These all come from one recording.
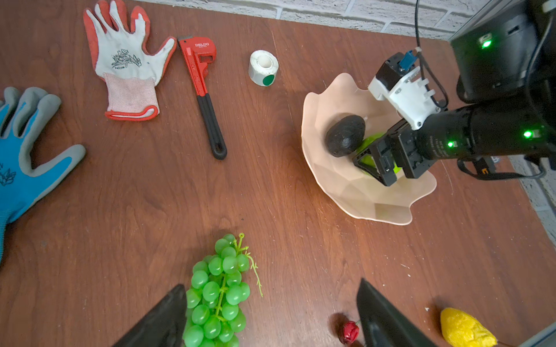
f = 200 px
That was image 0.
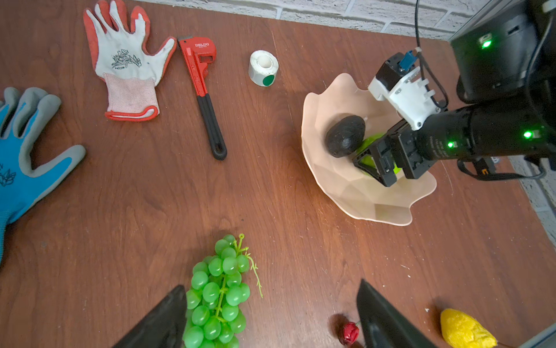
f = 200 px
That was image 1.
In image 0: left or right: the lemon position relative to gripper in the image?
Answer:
right
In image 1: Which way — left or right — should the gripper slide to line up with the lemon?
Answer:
right
